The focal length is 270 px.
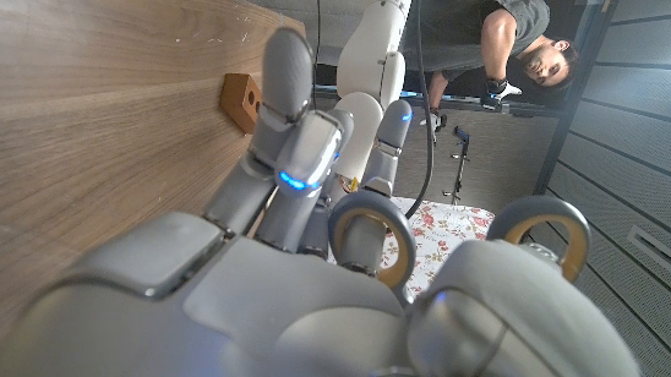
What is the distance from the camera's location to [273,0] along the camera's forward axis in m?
1.313

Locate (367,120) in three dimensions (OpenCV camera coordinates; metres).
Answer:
(0.042, -0.080, 0.347)

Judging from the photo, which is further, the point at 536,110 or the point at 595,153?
the point at 536,110

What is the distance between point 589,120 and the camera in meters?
1.671

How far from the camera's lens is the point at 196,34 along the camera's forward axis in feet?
1.192

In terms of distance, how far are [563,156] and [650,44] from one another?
70.3cm

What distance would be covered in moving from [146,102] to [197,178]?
0.123m

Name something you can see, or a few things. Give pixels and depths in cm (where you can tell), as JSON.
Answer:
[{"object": "person", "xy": [501, 45]}, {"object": "wooden block", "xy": [243, 99], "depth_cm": 43.2}]

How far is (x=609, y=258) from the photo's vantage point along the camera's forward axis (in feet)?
4.694

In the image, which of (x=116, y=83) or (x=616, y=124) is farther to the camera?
(x=616, y=124)

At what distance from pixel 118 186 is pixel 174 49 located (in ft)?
0.534

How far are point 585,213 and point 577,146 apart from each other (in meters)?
0.422

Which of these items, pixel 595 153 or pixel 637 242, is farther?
pixel 595 153

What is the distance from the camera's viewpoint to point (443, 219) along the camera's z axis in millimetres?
1216

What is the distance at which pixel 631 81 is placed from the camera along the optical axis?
55.99 inches

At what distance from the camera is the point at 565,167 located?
6.051 feet

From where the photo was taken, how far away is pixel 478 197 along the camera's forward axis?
7.069 ft

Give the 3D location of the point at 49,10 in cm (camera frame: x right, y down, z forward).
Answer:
(-21.1, -12.2, 20.6)
